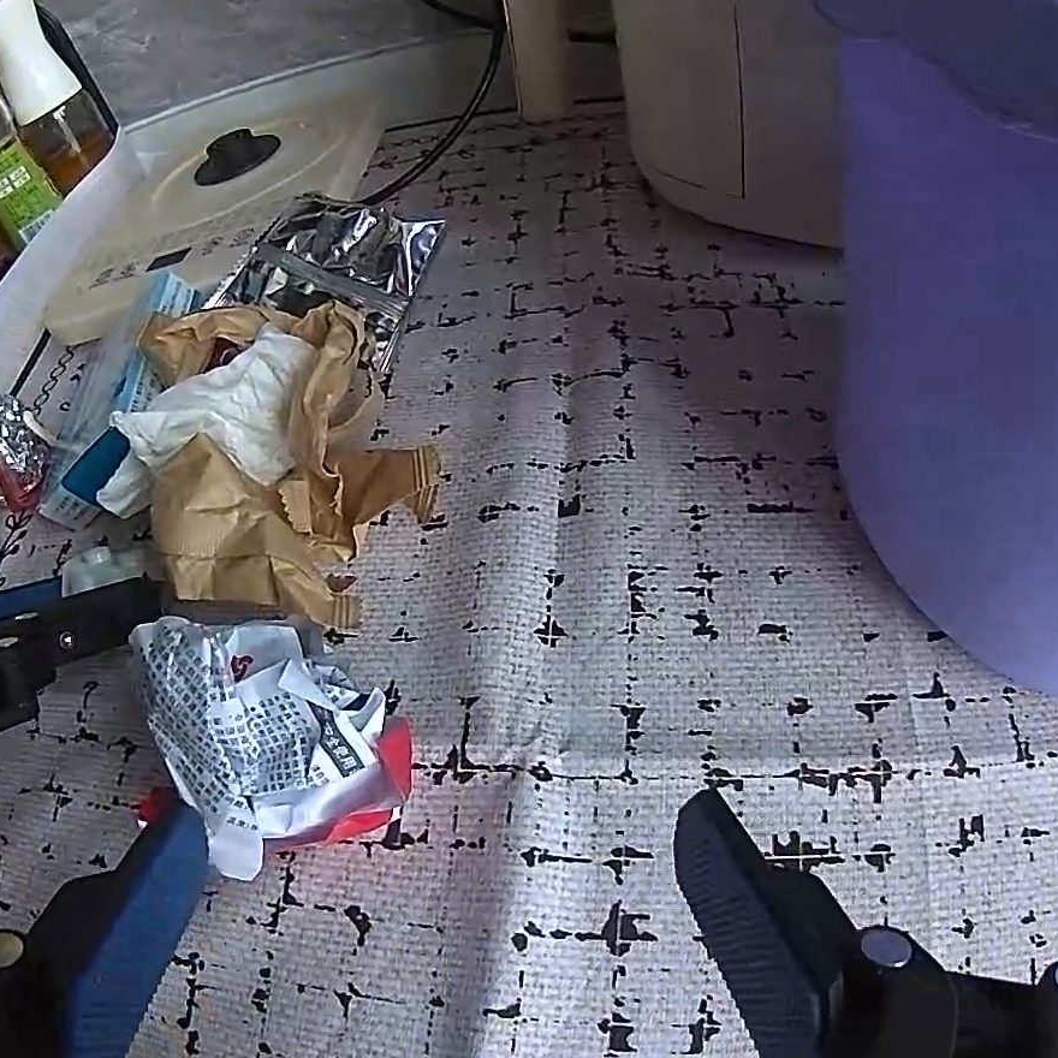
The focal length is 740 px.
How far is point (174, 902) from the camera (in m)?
0.097
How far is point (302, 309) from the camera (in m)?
0.264
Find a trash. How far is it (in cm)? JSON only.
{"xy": [267, 736], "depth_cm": 15.3}
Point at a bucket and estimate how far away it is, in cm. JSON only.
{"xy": [1009, 416], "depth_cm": 10.0}
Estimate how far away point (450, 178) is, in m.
0.352
